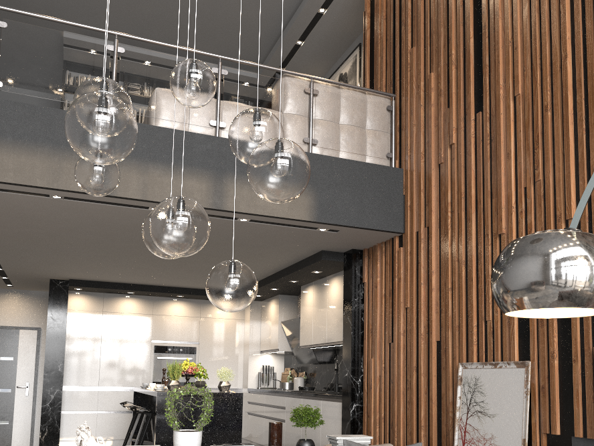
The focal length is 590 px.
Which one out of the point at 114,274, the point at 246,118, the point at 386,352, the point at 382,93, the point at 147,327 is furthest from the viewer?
the point at 147,327

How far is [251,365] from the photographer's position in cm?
904

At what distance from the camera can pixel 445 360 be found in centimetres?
452

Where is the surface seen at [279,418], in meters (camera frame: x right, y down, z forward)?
(-0.23, 2.57, 7.47)

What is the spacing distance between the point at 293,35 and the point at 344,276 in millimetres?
3606

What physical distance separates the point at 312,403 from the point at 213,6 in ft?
16.7

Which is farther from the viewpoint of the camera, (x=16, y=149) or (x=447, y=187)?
(x=447, y=187)

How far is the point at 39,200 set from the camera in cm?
465

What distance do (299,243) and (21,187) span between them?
256cm

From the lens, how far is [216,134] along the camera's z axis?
5.00 m

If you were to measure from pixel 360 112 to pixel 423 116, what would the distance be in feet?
1.89

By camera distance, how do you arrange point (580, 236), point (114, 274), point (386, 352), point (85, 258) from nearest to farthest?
point (580, 236), point (386, 352), point (85, 258), point (114, 274)

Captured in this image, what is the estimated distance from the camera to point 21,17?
27.0 ft

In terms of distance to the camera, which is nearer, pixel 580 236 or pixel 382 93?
pixel 580 236

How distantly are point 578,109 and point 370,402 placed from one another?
10.3 ft

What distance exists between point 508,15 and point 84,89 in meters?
3.29

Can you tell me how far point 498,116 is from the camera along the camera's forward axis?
4335mm

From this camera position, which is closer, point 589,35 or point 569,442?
point 569,442

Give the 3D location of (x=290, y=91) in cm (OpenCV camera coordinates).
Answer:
(-5, -113, 536)

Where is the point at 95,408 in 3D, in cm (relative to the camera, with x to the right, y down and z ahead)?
(-297, 271, 834)

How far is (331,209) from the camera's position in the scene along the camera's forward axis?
5.15 metres

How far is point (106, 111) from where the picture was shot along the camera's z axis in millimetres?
1963

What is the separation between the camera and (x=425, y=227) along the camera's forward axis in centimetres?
508
